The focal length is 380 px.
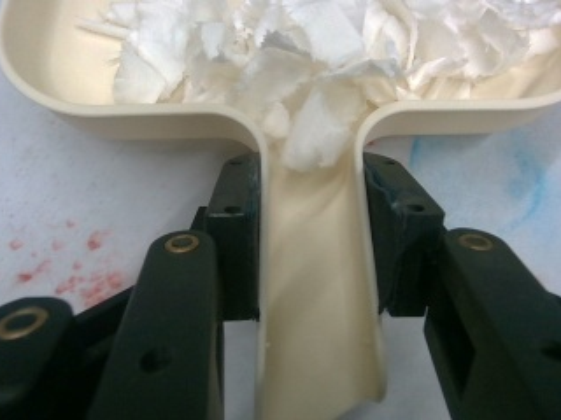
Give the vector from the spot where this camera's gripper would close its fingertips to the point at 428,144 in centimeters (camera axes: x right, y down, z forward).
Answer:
(4.4, -1.8, 2.3)

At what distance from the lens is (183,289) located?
6.1cm

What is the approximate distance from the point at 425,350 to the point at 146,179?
0.350 ft

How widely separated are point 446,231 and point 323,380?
45 millimetres

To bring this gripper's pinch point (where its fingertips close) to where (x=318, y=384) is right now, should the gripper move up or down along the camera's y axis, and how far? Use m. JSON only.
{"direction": "down", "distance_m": 0.046}

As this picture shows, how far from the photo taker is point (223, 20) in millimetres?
106

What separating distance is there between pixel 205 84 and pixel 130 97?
0.073 ft

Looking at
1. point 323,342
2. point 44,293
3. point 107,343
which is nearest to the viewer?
point 107,343

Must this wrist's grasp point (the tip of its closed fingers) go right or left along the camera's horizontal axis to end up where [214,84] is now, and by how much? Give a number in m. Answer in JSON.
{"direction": "left", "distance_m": 0.025}

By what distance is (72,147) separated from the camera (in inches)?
5.29

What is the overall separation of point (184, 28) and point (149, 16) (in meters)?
0.012

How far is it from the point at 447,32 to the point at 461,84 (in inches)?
0.58

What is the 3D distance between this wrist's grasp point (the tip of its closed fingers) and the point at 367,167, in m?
0.023

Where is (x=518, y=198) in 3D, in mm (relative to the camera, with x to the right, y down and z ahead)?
(81, -4, 127)

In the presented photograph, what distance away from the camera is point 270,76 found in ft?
0.312

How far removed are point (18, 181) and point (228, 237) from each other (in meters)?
0.101

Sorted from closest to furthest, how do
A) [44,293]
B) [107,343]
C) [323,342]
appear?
[107,343]
[323,342]
[44,293]

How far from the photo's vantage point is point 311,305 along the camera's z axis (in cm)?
9.6

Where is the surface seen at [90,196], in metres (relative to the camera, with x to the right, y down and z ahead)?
(-0.065, -0.005, 0.131)

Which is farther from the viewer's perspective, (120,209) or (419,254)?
(120,209)

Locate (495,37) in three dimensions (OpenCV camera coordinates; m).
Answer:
(0.059, -0.047, 0.102)

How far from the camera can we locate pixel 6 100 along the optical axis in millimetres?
138

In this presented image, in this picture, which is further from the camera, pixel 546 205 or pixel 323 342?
pixel 546 205

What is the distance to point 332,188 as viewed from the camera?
100mm

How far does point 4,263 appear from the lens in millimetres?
128

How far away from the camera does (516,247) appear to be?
4.88 inches

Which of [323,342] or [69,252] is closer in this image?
[323,342]
